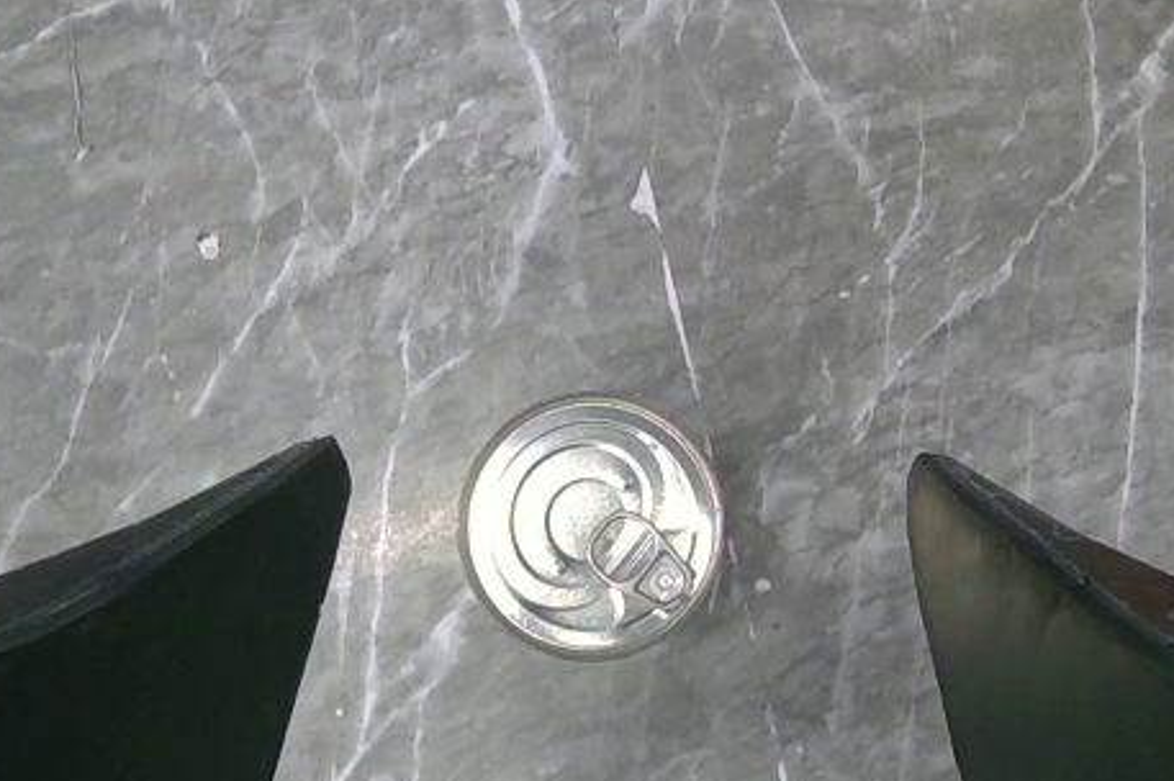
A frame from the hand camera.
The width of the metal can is 7 cm.
